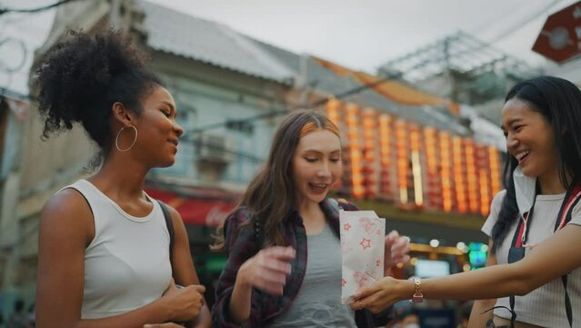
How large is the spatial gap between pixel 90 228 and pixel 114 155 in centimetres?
38

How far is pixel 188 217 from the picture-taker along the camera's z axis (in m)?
8.55

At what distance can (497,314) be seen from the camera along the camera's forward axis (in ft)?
6.93

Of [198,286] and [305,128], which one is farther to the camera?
[305,128]

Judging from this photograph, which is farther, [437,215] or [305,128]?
[437,215]

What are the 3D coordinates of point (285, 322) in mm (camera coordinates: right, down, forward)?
(-20, 697, 2107)

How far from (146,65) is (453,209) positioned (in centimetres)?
1301

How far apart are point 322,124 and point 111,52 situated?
1.03 metres

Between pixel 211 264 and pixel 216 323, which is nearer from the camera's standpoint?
pixel 216 323

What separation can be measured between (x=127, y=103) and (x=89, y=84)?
0.18 metres

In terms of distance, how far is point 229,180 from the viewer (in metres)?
12.1

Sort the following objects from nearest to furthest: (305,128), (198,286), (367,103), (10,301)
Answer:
(198,286) → (305,128) → (10,301) → (367,103)

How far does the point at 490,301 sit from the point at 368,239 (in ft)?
3.08

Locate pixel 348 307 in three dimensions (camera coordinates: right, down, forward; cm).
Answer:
(27, 66, 220)

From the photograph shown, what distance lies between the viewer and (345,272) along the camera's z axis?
5.60 ft

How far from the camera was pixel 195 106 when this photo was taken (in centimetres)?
1198

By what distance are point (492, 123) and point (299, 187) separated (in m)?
17.8

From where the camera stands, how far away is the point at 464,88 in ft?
67.9

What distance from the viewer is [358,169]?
1191 cm

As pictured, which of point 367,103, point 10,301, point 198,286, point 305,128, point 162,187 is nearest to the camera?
point 198,286

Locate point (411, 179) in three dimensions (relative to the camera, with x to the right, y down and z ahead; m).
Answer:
(3.42, 0.42, 13.49)

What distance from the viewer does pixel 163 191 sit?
860 centimetres

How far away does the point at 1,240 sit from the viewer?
14438 mm
